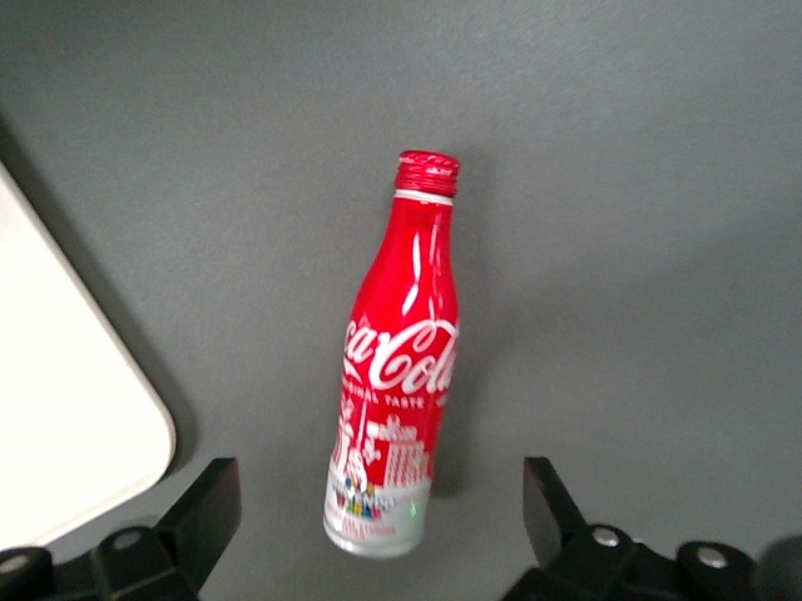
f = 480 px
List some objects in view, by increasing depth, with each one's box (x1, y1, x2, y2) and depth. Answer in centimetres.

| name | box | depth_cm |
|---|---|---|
| red coca-cola bottle | [323, 150, 459, 557] | 20.4 |
| white rectangular board | [0, 164, 175, 550] | 27.5 |

